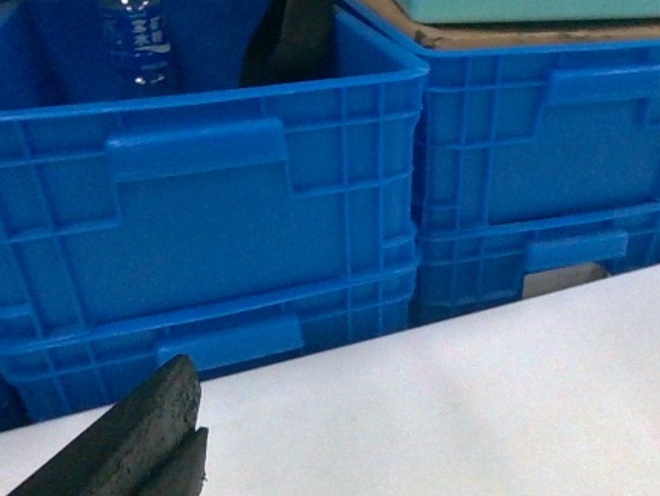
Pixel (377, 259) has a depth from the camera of 0.48 metres.
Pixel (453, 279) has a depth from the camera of 0.55 metres.
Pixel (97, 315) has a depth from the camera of 0.44 metres.
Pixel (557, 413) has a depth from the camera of 0.41 metres.
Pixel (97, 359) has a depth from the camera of 0.45 metres.
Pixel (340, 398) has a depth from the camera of 0.44 metres.
